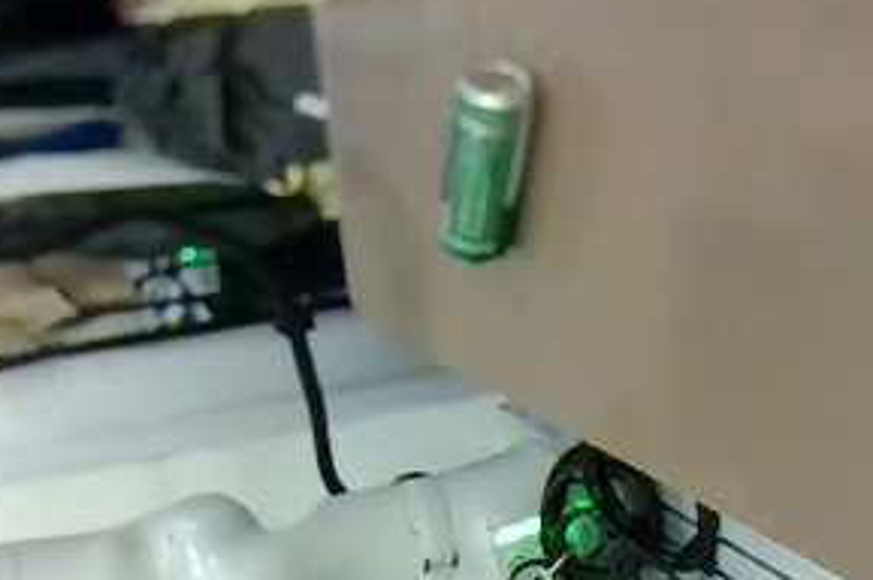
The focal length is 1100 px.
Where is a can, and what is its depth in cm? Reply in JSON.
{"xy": [496, 98], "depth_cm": 66.7}
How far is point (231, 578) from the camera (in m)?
0.90
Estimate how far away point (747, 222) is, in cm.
49.4
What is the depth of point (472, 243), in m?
0.72
